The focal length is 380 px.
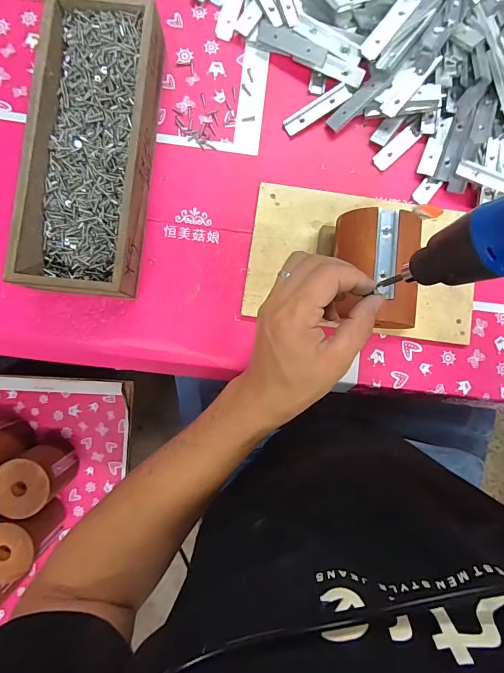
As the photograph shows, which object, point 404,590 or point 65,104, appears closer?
point 404,590

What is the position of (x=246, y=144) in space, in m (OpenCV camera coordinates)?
(-0.005, -0.215, 0.404)

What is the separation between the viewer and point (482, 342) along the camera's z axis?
40.4cm

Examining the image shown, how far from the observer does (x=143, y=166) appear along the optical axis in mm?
364

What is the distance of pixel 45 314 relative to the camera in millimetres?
397

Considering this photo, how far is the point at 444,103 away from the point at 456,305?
21.9 centimetres

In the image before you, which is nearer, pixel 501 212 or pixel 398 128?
pixel 501 212

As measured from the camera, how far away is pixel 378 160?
1.333ft

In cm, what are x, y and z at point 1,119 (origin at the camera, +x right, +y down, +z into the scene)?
(-26.7, -23.3, 39.7)

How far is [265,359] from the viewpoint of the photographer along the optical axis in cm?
26.8

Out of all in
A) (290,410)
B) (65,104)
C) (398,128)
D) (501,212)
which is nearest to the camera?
(501,212)

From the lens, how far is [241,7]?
0.401 m

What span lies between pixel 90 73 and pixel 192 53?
11.9 cm

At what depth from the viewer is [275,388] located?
26.6 centimetres

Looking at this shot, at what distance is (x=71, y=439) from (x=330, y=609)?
22.29 inches

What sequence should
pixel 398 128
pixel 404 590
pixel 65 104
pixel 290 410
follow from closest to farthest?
1. pixel 404 590
2. pixel 290 410
3. pixel 65 104
4. pixel 398 128

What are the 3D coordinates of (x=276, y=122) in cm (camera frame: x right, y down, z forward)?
(2.8, -24.0, 40.6)

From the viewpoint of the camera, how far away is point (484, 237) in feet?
0.571

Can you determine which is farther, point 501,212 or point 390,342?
point 390,342

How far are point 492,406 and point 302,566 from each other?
33.1cm

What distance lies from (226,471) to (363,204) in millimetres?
303

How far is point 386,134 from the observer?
0.402m

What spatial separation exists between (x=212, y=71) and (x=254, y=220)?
0.586 feet
